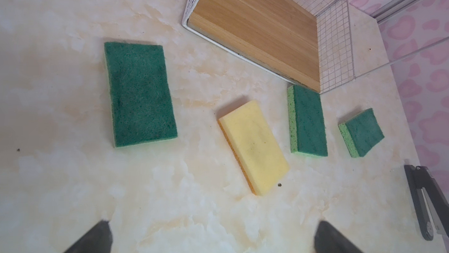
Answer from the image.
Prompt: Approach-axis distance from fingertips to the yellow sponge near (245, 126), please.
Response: Along the tool axis, the yellow sponge near (245, 126) sits beyond the tool tip by 20.0 centimetres.

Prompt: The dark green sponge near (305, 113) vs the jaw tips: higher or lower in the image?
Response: The dark green sponge near (305, 113) is higher in the image.

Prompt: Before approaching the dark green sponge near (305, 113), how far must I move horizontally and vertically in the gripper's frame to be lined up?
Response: The alignment correction needed for the dark green sponge near (305, 113) in the gripper frame is 17.3 centimetres right and 8.1 centimetres down.

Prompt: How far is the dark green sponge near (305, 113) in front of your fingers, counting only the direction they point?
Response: To be level with the dark green sponge near (305, 113), the gripper must still advance 26.9 centimetres.

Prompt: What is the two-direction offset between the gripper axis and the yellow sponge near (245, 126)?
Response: Aligning the claw with the yellow sponge near (245, 126) in the gripper's frame takes 5.3 centimetres right and 6.4 centimetres down.

